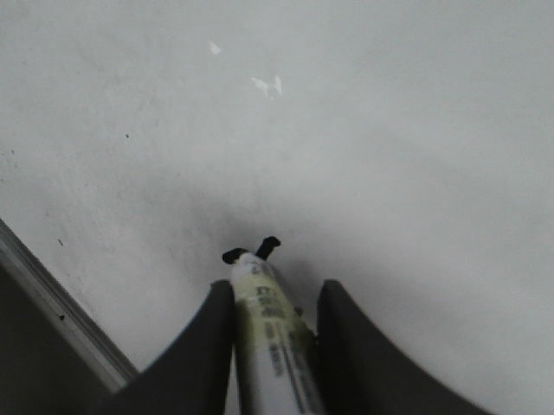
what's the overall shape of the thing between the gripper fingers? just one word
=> cylindrical
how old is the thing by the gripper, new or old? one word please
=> unknown
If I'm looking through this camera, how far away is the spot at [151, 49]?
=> 0.183 metres
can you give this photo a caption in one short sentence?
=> a pale, banded object sits between dark gripper fingers over a white surface.
